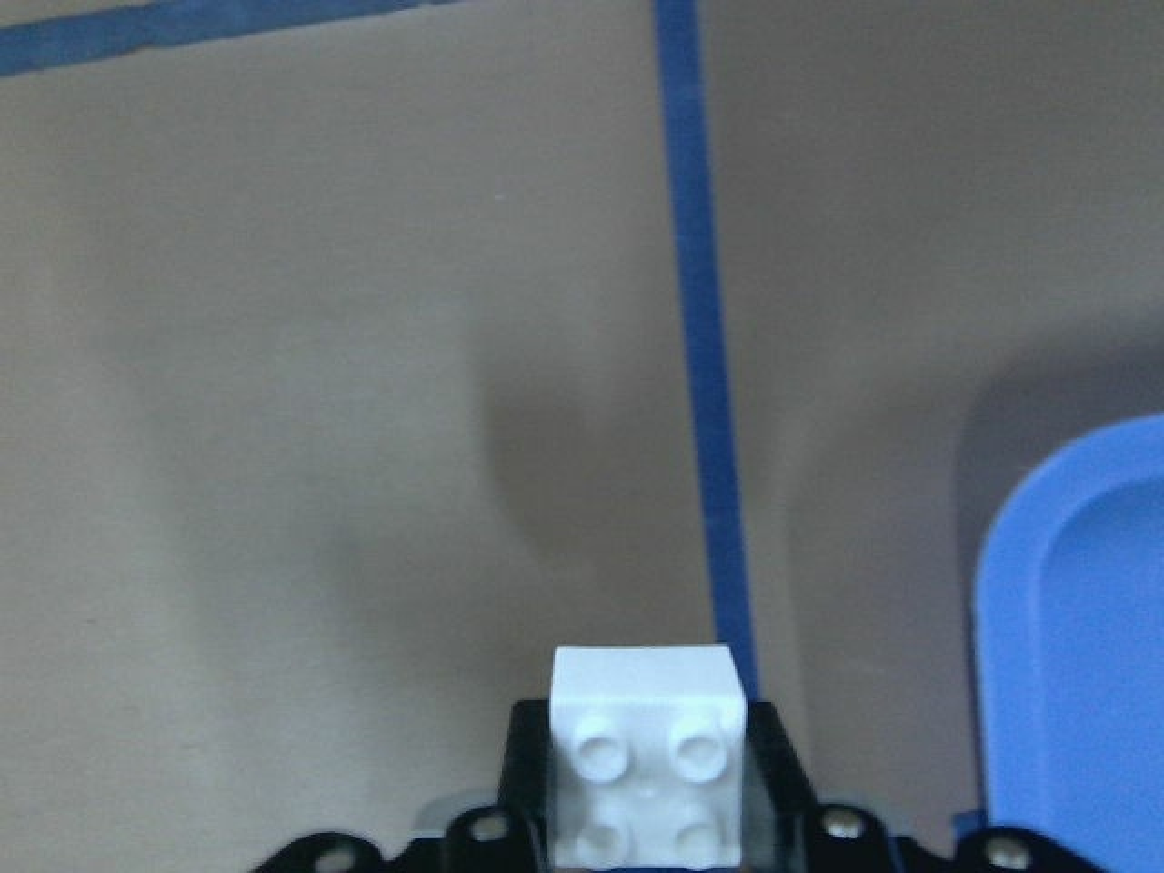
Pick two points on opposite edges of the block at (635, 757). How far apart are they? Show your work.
Actual size ≈ 2.9 cm
Endpoints: (555, 757), (742, 757)
Size in the image = 742 − 555 = 187 px
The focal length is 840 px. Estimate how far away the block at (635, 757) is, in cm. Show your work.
Distance from the camera = focal length × actual size ÷ size in the image = 840 × 2.9 ÷ 187 = 13.0 cm
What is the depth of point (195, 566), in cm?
22.1
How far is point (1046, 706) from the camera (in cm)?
23.2
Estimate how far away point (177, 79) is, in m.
0.196
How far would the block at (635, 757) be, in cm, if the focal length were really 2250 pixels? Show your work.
Distance from the camera = focal length × actual size ÷ size in the image = 2250 × 2.9 ÷ 187 = 34.9 cm
